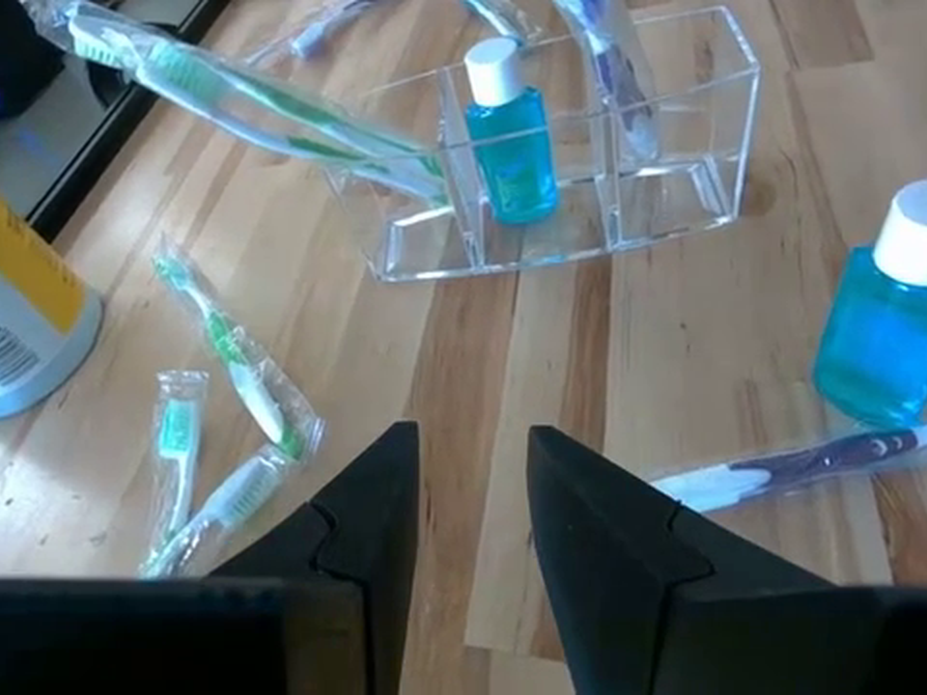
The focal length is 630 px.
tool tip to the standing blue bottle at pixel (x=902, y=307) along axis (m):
0.08
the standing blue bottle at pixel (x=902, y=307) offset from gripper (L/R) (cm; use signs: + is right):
+14
